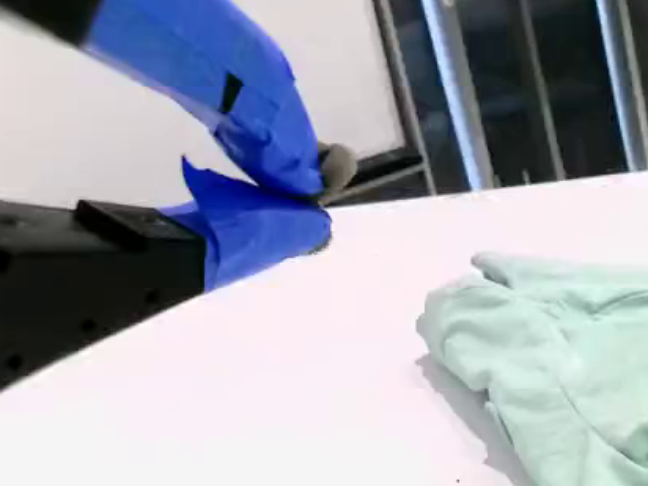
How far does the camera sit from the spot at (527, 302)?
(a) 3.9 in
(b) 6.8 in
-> b
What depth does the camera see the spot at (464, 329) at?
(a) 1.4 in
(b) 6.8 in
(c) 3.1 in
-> b
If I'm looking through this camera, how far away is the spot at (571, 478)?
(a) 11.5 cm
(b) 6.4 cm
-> a
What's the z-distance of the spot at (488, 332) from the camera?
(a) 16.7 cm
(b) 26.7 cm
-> a
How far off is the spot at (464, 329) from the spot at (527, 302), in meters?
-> 0.020 m
